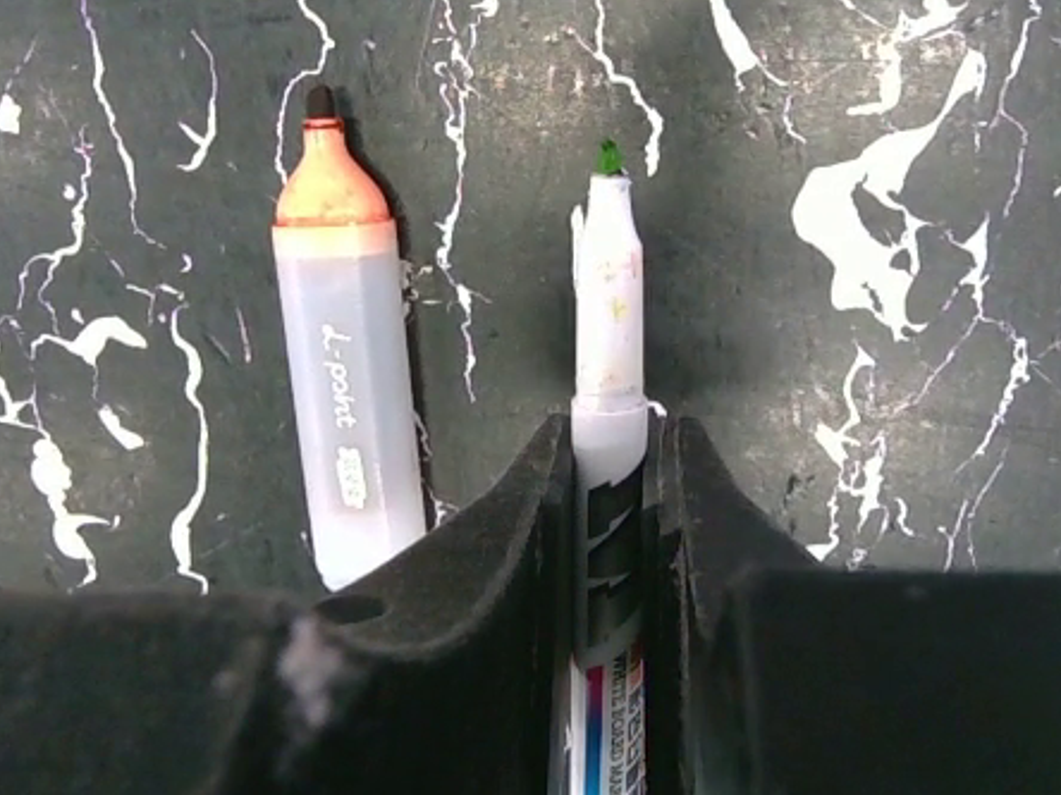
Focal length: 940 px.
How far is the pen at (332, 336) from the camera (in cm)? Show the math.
Physical size ≈ 2.3 cm
Edge pixels: (288, 342), (401, 328)
Size in the image = √((401 - 288)² + (342 - 328)²) = 114 px
Depth = focal length × physical size / size in the image = 940 × 2.3 / 114 = 19.0 cm
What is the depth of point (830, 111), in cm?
18.6
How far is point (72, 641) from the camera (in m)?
0.032
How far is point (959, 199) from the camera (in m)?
0.190
